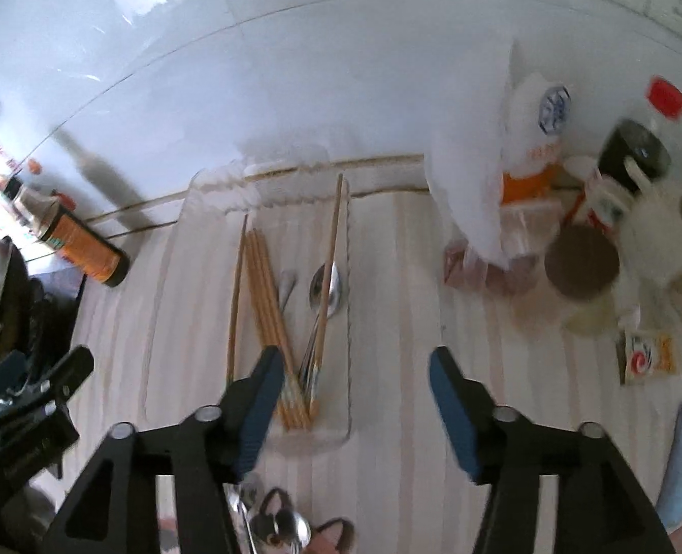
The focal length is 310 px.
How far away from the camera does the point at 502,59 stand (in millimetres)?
149

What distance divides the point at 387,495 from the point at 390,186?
0.288 m

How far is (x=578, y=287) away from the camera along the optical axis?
0.482 feet

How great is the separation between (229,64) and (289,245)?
0.617 ft

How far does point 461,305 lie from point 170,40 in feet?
1.044

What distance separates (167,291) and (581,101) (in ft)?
1.526

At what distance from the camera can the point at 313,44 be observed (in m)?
0.166

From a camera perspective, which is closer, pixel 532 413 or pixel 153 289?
pixel 532 413

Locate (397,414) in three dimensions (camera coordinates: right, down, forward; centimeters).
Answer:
(4.6, 11.3, 23.6)

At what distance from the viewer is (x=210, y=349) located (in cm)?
29.4

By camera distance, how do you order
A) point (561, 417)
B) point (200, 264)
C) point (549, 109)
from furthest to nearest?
point (200, 264) → point (561, 417) → point (549, 109)

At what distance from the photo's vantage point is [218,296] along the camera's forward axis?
31.6 cm

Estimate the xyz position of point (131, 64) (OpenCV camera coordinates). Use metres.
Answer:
(-0.166, -0.164, 0.158)

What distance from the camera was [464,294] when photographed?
0.261m

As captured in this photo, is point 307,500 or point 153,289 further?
point 153,289

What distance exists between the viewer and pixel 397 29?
151mm

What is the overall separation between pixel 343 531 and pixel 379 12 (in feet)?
1.266

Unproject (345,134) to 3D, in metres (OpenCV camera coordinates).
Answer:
(0.003, -0.122, 0.248)

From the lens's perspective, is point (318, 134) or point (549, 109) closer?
point (549, 109)

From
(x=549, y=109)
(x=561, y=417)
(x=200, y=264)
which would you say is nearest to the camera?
(x=549, y=109)

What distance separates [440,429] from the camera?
0.734 feet

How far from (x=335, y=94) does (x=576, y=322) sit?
0.280 metres

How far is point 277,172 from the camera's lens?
0.295 metres
